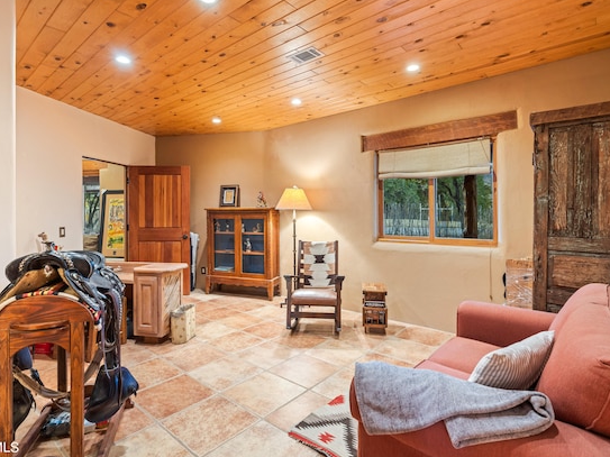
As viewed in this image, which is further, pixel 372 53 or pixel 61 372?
pixel 372 53

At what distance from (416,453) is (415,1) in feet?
7.79

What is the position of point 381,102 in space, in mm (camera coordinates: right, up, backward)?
(919, 1519, -3944)

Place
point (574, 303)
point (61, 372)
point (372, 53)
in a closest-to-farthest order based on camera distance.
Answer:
point (574, 303)
point (61, 372)
point (372, 53)

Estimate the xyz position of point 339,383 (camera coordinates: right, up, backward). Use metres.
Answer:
(0.26, -1.15, -2.41)

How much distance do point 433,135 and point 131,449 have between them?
3.73 m

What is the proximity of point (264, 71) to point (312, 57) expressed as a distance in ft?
1.68

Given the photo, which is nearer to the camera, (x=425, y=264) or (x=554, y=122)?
(x=554, y=122)

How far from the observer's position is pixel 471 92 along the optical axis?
11.0 ft

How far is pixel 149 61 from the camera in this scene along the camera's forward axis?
2791 millimetres

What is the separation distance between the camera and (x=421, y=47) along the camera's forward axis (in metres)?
2.62

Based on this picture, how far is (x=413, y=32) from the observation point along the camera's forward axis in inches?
93.8

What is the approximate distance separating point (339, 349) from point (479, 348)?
1367mm

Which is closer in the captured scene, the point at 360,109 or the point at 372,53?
the point at 372,53

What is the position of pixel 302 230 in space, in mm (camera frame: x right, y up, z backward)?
(-38, -34, -4789)

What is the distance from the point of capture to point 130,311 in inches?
135

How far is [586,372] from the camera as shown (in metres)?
0.91

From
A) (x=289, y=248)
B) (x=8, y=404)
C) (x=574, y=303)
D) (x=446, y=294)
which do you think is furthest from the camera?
(x=289, y=248)

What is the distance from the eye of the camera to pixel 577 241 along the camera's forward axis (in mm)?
2088

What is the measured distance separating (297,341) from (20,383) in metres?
2.18

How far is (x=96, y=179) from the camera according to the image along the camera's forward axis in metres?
6.32

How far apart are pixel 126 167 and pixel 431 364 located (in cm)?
496

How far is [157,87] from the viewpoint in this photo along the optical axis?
3.37 m
